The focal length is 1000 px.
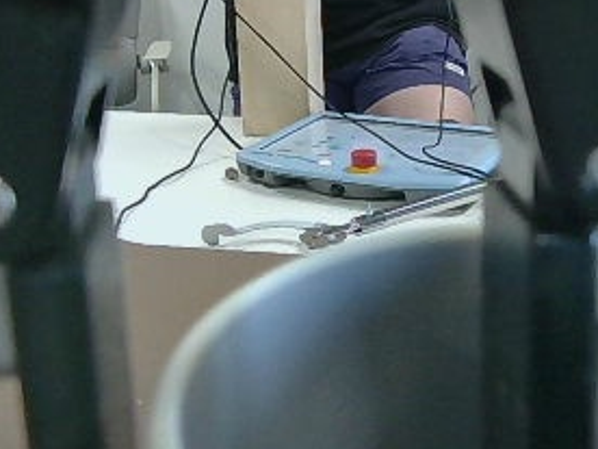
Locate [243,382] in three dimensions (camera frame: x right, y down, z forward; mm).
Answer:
(-7, 20, 130)

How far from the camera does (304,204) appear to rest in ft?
3.599

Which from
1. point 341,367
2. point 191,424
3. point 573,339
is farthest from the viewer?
point 341,367

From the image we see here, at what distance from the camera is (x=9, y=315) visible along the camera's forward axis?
9.9cm

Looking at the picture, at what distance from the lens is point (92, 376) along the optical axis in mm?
102

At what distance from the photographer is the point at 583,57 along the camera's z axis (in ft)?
0.290

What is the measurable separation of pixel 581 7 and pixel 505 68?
0.010 m

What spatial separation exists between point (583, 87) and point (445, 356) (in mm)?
67

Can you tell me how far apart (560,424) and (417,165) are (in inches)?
39.81

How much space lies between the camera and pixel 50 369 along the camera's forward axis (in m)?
0.101

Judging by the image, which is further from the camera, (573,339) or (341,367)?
(341,367)

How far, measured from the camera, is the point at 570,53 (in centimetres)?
8.8

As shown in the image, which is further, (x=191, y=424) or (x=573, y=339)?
(x=191, y=424)

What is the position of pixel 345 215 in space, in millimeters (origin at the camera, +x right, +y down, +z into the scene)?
(49, -9, 1049)

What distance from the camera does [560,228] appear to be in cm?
9.2

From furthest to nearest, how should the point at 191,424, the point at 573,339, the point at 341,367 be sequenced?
1. the point at 341,367
2. the point at 191,424
3. the point at 573,339

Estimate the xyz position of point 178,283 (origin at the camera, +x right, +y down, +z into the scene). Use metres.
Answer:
(-0.080, 0.039, 0.692)

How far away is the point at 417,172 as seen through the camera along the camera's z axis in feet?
3.549

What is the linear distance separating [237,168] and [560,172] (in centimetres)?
113.2

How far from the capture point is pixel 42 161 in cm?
9.1

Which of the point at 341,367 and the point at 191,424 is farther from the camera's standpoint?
the point at 341,367

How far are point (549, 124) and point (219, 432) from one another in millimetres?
59

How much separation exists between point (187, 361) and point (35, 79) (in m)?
0.046
